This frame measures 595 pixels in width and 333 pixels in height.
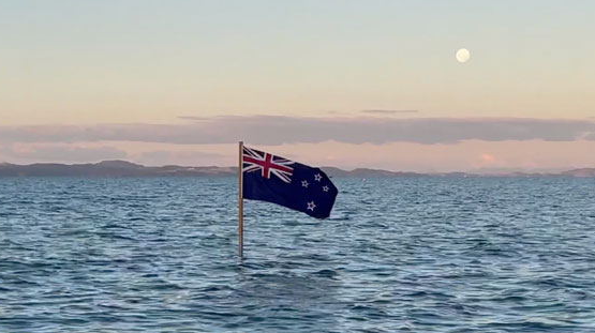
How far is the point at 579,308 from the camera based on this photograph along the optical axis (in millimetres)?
23040

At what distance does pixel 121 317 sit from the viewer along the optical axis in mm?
21567

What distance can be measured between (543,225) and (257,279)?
35205 mm

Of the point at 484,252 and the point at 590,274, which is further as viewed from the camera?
the point at 484,252

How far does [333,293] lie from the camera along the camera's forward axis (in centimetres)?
2591

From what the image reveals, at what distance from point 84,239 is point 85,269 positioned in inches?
560

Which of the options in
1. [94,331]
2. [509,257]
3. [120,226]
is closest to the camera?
[94,331]

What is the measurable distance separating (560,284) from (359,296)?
6811 millimetres

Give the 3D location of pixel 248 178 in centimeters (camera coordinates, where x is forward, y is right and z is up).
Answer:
(2898, -160, -38)

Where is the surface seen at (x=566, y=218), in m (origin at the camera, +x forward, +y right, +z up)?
(67.92, 20.30, -3.97)

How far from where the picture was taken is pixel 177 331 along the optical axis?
19807 mm

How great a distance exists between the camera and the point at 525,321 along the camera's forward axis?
21.1 metres

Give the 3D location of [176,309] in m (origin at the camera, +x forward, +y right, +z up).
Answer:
(22.74, -3.09, -3.67)

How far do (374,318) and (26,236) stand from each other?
102 ft

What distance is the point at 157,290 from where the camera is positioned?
2631 centimetres

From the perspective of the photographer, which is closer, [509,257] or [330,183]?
[330,183]

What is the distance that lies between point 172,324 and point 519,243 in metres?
27.4

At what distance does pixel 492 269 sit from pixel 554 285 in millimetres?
4767

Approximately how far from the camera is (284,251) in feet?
133

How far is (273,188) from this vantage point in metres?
28.9

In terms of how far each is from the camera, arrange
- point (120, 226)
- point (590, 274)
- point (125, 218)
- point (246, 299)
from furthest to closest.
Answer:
point (125, 218), point (120, 226), point (590, 274), point (246, 299)

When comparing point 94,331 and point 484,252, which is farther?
point 484,252

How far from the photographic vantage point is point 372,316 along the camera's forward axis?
2194 centimetres
